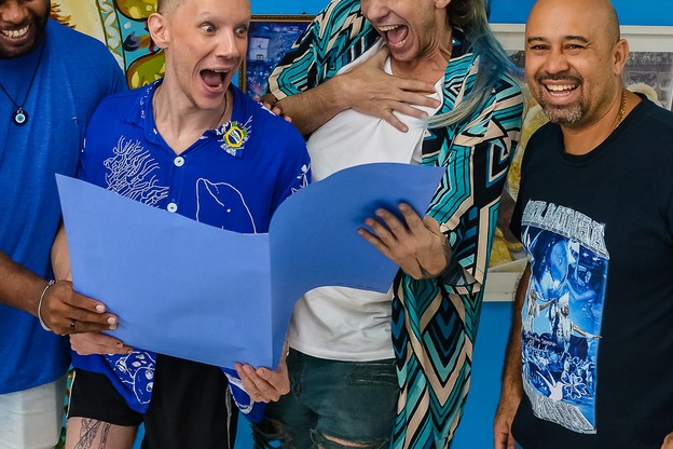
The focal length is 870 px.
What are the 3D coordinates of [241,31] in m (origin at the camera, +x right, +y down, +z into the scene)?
(-0.21, -0.42, 1.88)

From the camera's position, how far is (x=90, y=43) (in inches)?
82.7

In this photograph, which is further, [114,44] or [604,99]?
[114,44]

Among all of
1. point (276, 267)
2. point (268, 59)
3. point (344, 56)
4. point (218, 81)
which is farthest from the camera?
point (268, 59)

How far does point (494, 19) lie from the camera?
9.66 feet

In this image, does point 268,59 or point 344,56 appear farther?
point 268,59

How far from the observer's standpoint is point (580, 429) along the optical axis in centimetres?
183

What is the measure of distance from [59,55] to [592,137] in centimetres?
122

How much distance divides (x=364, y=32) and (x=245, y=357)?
93 cm

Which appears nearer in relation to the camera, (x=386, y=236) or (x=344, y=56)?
(x=386, y=236)

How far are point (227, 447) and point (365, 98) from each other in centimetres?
88

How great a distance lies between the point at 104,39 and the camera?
9.48 feet

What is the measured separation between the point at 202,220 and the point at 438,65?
2.37ft

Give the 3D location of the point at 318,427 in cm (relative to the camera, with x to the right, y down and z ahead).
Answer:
(-4, 49, 213)

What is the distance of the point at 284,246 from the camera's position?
1.57m

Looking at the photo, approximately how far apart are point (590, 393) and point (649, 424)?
12 cm

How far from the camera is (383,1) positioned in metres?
2.06

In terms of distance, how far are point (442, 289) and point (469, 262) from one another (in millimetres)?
119

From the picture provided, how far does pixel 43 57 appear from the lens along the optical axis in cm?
199

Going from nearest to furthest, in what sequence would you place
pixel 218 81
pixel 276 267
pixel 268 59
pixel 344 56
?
pixel 276 267 → pixel 218 81 → pixel 344 56 → pixel 268 59

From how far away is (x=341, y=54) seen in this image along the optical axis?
2.24 metres

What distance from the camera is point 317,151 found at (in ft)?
7.07

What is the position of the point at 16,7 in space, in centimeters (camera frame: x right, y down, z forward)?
(-69, -47, 183)
